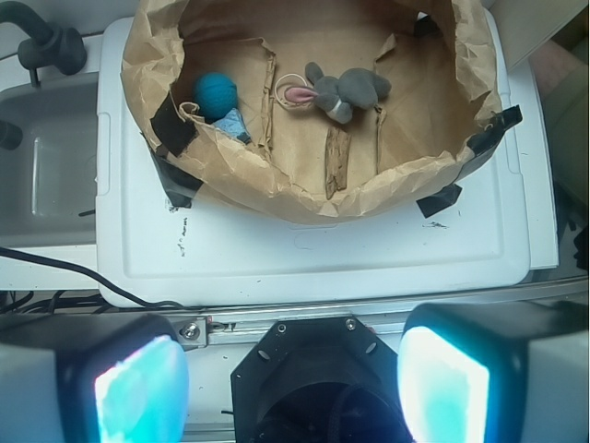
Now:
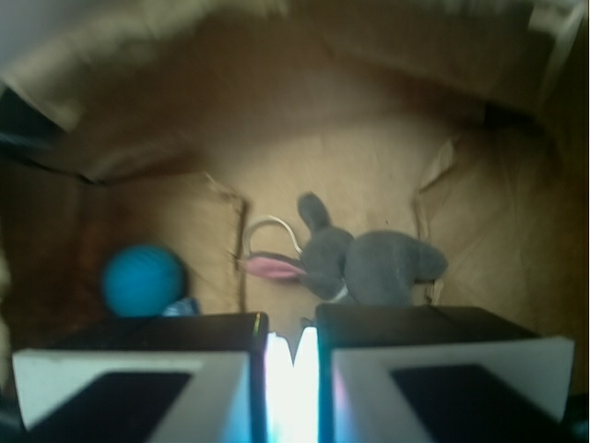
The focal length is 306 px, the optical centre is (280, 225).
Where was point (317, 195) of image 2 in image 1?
[318, 64]
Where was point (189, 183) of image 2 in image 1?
[243, 48]
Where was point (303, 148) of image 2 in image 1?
[313, 37]
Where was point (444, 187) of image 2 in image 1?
[389, 64]
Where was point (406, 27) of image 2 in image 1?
out of view
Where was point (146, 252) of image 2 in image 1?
[219, 76]
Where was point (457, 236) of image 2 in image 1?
[394, 92]
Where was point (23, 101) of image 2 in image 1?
out of view
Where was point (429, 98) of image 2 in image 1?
[385, 17]
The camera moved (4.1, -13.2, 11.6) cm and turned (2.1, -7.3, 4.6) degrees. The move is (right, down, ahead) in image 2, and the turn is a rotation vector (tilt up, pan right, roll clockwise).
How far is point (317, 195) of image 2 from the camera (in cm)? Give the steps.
Match in image 1: (318, 64)
Lens distortion: small
Without the rotation = (318, 64) rotated by (-2.1, 7.3, -4.6) degrees = (345, 71)
Disparity in y = 71 - 195 = -124 px
Pixels from centre = 71 - 225 = -154 px
Depth = (focal length * move down - pixels from centre * move ahead) / disparity = (306 * (-13.2) - (-154) * 11.6) / (-124) = (-4039.2 - (-1786.4)) / (-124) = -2252.8 / (-124) = 18.2 cm
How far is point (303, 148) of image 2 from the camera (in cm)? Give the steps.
Match in image 1: (313, 37)
Lens distortion: too large to triangulate
Depth ≈ 17.3 cm
